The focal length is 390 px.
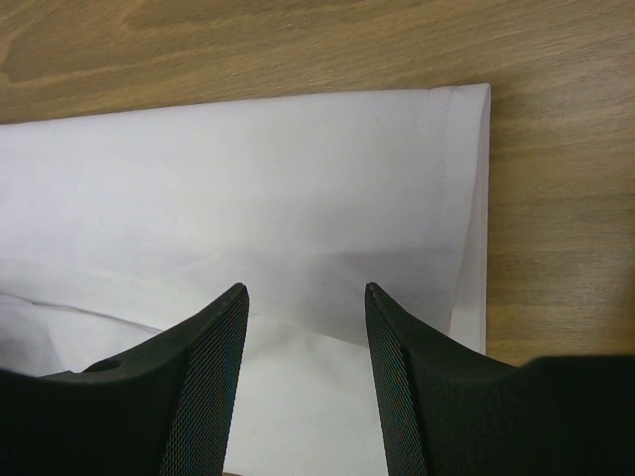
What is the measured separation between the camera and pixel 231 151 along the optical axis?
18.2 cm

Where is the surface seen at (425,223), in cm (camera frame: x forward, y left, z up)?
(14.8, -4.0, 0.6)

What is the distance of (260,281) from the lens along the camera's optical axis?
0.634 ft

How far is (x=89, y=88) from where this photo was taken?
0.698 ft

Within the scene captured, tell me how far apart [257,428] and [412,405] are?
7.31 inches

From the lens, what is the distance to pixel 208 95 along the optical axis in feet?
0.609

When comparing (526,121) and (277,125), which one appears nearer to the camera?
(526,121)

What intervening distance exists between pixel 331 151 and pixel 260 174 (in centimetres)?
3.7

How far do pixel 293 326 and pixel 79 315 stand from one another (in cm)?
15.9

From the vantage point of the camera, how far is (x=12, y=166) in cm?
24.9

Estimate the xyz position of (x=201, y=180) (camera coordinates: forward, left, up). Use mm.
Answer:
(195, 59, 30)

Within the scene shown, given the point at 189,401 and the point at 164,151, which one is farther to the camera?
the point at 164,151

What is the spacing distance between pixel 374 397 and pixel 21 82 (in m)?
0.273

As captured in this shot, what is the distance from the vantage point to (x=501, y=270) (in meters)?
0.156

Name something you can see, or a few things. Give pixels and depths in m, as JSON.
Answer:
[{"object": "cloth", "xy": [248, 189], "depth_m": 0.185}]

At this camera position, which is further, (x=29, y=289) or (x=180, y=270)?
(x=29, y=289)

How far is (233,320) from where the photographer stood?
0.125 metres

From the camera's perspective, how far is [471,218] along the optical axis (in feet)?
0.467
